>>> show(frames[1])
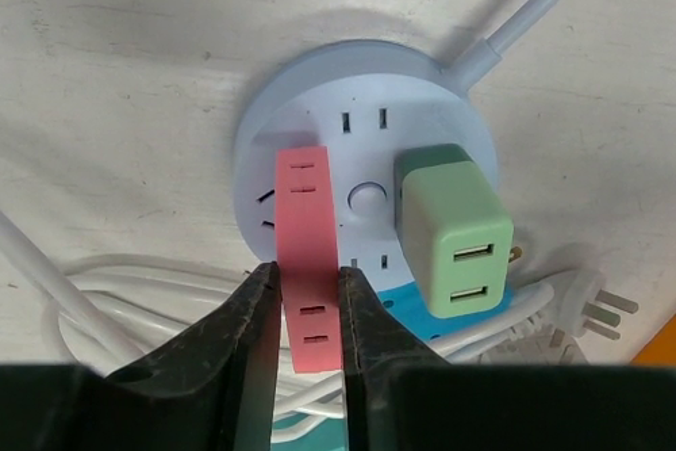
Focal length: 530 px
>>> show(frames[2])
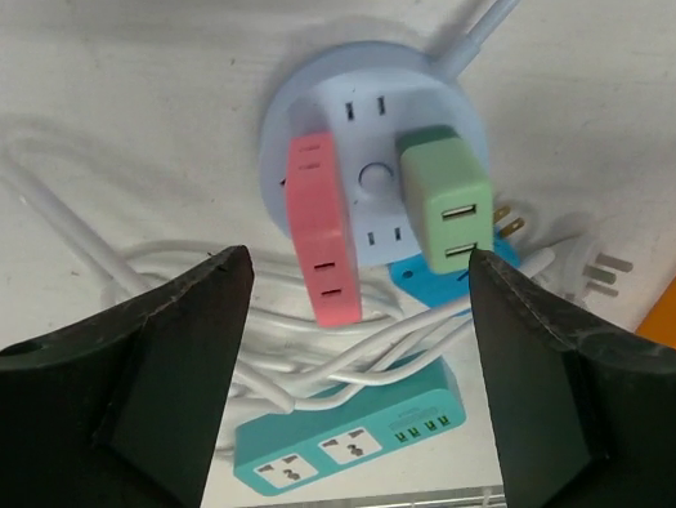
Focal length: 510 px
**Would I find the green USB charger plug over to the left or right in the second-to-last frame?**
right

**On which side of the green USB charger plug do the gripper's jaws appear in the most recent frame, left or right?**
left

